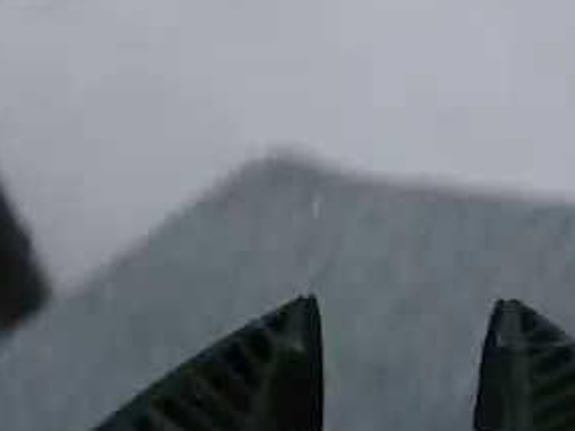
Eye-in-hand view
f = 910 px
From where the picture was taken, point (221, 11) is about 0.730 meters away.
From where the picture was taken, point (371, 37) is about 0.640 meters away.
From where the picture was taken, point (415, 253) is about 0.550 meters away.
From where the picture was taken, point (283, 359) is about 0.115 meters away.
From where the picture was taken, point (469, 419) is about 0.432 meters away.
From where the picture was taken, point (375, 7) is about 0.620 meters away.
